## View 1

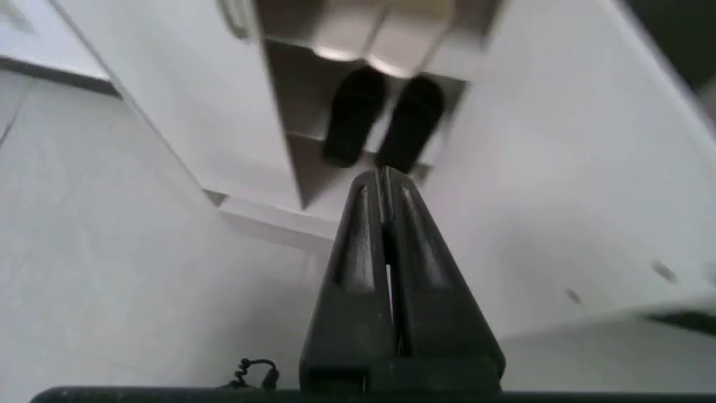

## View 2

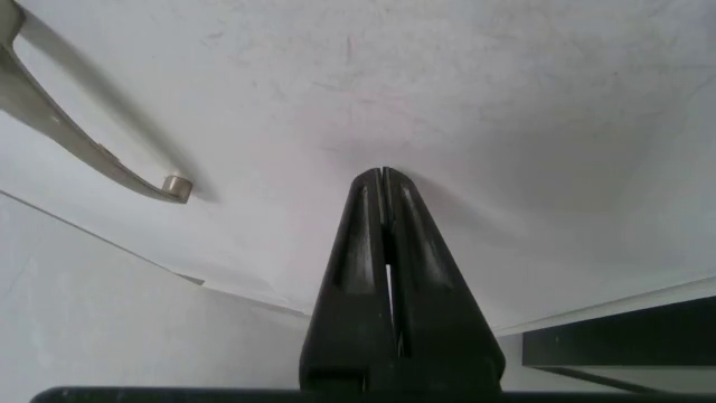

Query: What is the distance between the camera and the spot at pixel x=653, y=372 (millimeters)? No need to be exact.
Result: ~422 mm.
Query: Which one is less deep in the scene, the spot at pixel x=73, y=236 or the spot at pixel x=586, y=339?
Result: The spot at pixel x=586, y=339.
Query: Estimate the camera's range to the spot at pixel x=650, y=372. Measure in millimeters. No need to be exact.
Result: ~427 mm.
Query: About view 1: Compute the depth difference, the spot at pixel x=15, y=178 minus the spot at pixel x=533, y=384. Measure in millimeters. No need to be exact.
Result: ~207 mm.
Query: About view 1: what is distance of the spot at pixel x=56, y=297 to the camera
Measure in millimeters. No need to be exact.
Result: ~851 mm.
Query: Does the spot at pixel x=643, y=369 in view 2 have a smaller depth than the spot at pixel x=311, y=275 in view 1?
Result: Yep.
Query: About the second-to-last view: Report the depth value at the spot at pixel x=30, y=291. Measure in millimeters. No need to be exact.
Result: ~858 mm.
